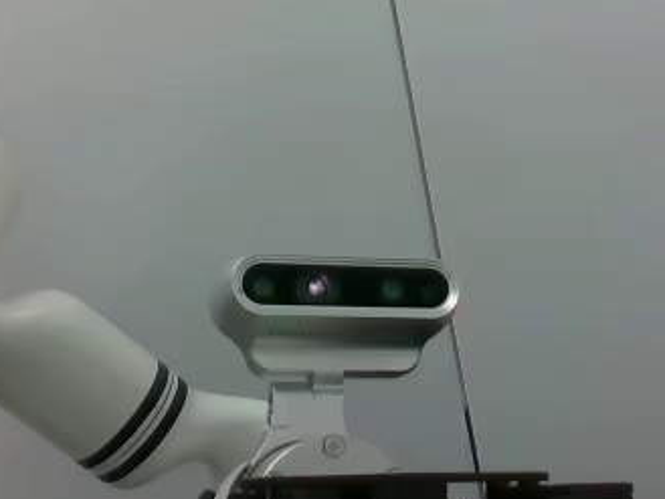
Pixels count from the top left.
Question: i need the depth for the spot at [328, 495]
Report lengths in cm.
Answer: 45.4 centimetres.

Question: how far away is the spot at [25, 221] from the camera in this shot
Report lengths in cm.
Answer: 82.3 centimetres.

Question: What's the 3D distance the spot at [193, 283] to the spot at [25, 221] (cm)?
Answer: 11.7 centimetres.

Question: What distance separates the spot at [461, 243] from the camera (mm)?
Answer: 818 millimetres.

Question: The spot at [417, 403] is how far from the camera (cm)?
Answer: 82.6 centimetres.

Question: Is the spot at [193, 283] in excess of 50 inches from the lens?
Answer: No.

